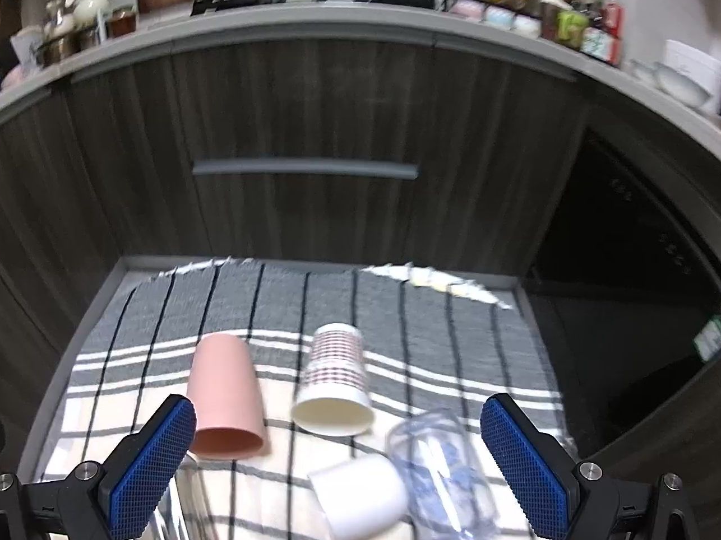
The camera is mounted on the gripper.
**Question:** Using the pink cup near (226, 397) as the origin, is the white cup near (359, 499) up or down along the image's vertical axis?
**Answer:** down

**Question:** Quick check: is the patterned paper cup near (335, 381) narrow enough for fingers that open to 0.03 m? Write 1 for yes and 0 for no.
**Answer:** 0

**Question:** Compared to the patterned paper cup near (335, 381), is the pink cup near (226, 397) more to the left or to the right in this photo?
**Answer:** left

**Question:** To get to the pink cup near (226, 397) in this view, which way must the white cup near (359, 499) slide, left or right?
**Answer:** left

